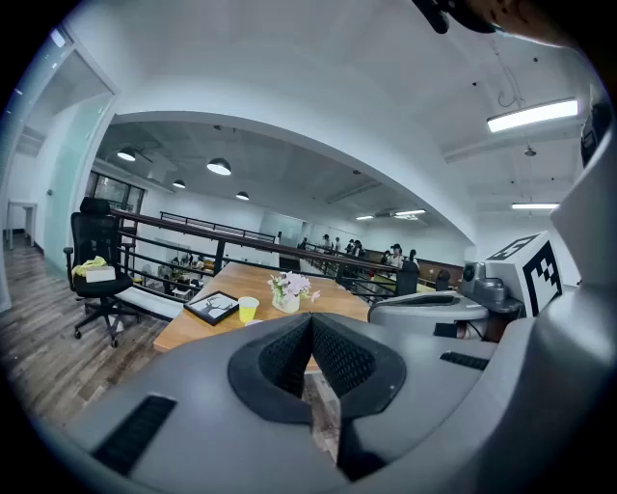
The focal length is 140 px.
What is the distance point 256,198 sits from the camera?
611.5cm

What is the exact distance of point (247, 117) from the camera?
113.6 centimetres

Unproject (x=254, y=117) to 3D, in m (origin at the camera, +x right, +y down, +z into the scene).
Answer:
(-0.569, -1.311, 1.158)

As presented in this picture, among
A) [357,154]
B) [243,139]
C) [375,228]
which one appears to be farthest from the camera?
[375,228]

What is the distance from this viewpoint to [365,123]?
4.995 feet

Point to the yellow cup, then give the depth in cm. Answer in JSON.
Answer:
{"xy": [248, 309], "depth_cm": 45.9}

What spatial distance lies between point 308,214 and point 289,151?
10.401ft

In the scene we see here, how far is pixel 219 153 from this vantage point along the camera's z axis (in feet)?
13.72

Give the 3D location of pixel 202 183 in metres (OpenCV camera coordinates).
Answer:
(-4.734, -2.716, 5.358)

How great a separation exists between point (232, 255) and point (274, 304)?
6.34 metres

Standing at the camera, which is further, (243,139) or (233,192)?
(233,192)

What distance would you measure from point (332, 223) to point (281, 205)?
2.61 metres

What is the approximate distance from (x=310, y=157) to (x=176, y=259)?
24.800ft

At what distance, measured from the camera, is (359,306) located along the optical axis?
90.6 cm

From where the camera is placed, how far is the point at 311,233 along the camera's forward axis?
7120 millimetres

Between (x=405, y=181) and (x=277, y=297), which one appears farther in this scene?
(x=405, y=181)

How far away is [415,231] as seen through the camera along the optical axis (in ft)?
17.64

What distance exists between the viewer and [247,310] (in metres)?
0.46
